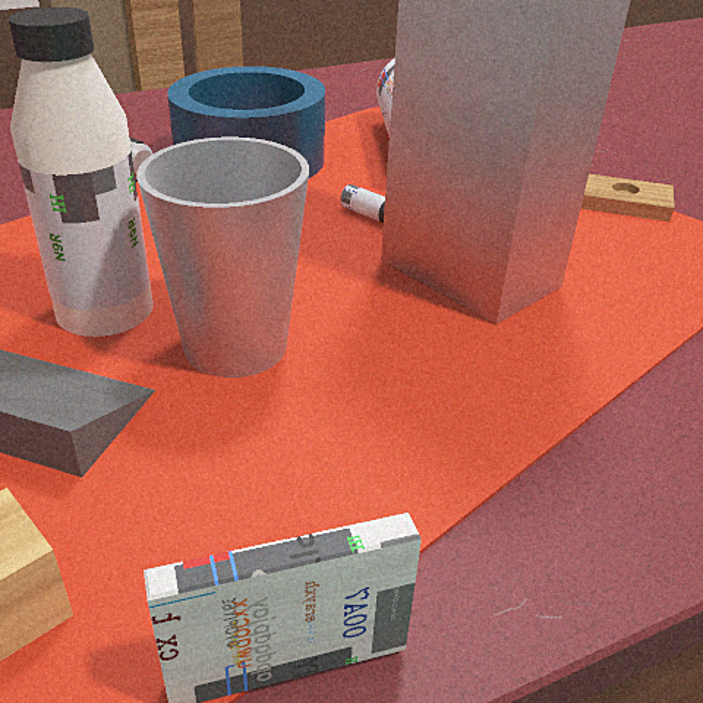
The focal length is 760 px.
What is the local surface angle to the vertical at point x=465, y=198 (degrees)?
0 degrees.
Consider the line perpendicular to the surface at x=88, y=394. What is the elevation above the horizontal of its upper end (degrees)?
67 degrees.
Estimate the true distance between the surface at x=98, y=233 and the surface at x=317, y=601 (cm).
19.5 centimeters.
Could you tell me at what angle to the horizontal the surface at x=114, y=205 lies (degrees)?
90 degrees.
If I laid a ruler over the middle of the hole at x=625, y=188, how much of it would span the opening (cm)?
1.6 centimeters.
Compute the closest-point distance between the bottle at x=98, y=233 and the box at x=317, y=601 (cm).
18.0 centimeters.
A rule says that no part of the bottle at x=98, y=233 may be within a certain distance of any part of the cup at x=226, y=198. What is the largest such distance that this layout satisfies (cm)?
1.7 centimeters.
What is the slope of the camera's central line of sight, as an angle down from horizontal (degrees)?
37 degrees.
